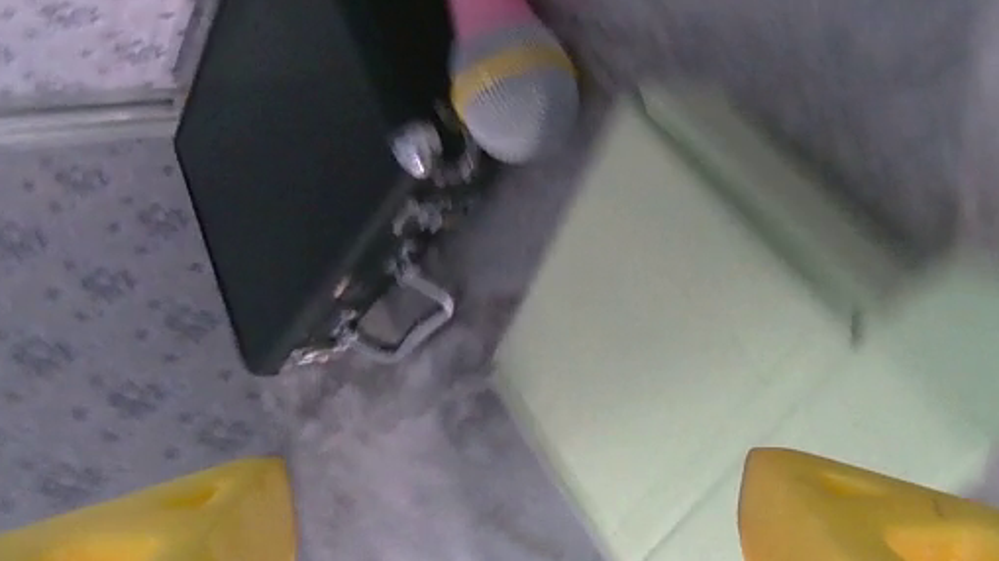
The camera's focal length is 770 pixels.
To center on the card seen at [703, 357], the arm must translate right.
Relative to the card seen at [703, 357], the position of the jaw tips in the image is lower.
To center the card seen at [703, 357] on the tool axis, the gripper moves 0.059 meters right and 0.073 meters down.
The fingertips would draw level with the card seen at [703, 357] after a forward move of 0.123 meters.
